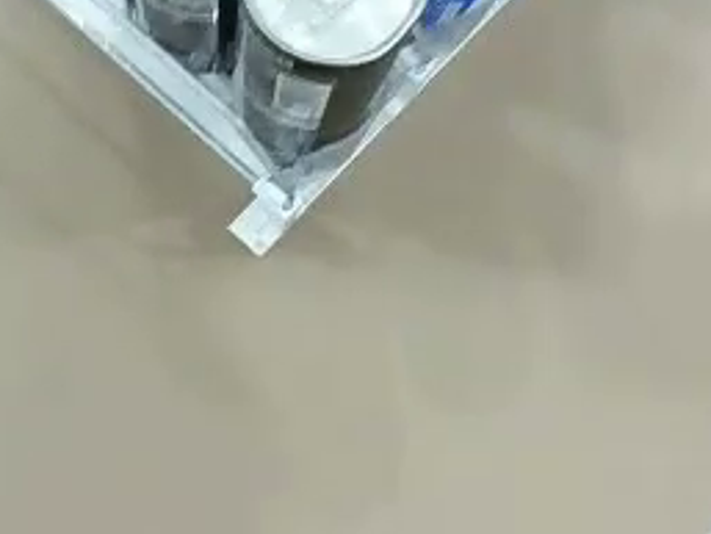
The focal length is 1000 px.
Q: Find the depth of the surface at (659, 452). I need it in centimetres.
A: Roughly 39.9 centimetres from the viewpoint.
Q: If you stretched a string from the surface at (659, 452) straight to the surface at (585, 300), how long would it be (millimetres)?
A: Somewhere around 72 millimetres.
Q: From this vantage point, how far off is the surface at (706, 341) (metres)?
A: 0.410 metres or so.
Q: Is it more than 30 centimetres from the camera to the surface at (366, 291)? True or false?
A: True
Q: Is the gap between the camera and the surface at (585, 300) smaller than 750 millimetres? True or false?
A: True
